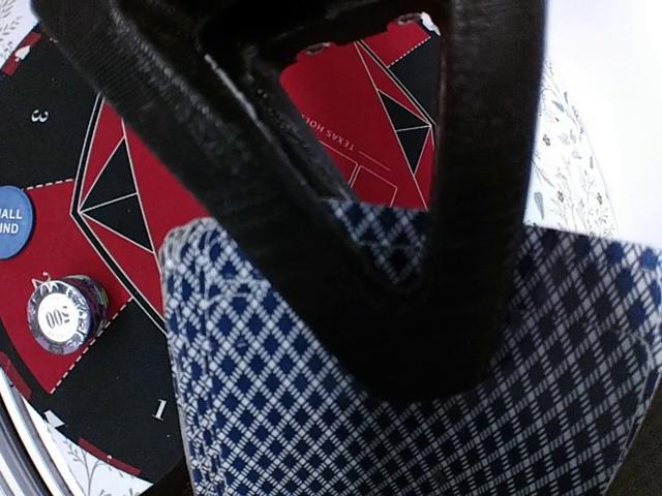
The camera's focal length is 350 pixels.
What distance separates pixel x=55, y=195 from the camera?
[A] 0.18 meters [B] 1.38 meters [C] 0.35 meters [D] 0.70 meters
[A] 0.18 meters
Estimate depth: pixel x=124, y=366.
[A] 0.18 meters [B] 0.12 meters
[A] 0.18 meters
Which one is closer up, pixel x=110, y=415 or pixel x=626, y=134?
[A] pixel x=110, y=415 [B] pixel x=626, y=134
[A] pixel x=110, y=415
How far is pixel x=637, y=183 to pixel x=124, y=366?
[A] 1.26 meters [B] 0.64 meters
[B] 0.64 meters
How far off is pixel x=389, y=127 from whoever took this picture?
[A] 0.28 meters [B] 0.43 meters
[A] 0.28 meters
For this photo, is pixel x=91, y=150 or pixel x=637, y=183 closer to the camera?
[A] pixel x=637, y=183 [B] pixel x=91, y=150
[B] pixel x=91, y=150
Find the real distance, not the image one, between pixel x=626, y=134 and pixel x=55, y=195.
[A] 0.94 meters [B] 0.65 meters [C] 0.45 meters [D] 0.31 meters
[B] 0.65 meters
